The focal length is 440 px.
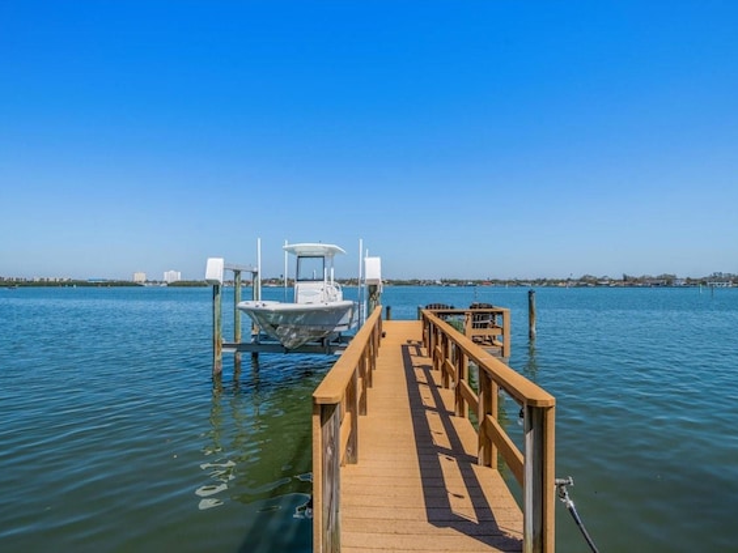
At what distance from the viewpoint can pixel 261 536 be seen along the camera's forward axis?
4.50 meters

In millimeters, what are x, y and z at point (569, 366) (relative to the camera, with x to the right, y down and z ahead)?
(6318, 2852, 13774)

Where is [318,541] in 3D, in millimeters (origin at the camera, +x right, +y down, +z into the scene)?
(-287, 1527, 2541)

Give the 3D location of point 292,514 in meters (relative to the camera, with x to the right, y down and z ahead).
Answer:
(-0.85, 2.65, 4.92)

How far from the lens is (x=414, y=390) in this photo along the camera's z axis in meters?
7.09

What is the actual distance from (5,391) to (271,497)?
29.8ft

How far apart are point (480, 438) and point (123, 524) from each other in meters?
3.88

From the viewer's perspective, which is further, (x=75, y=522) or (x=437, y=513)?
(x=75, y=522)

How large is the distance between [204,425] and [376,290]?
5.63m

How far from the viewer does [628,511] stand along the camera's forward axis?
489 centimetres

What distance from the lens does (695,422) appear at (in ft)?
26.1

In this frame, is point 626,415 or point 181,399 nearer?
point 626,415

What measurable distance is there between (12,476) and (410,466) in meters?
5.54

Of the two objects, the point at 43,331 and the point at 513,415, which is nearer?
the point at 513,415

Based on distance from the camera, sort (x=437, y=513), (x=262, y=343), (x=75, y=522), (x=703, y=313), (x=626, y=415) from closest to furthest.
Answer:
(x=437, y=513)
(x=75, y=522)
(x=626, y=415)
(x=262, y=343)
(x=703, y=313)

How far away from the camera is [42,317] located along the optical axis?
33.3 meters

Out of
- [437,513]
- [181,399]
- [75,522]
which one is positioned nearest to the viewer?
[437,513]

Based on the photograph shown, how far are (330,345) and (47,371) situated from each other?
845 centimetres

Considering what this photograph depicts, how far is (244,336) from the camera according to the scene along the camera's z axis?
896 inches

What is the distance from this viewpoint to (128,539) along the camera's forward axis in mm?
4476

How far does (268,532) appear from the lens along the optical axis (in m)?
4.58

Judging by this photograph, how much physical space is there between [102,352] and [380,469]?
53.2 feet

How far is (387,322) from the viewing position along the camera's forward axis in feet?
56.8
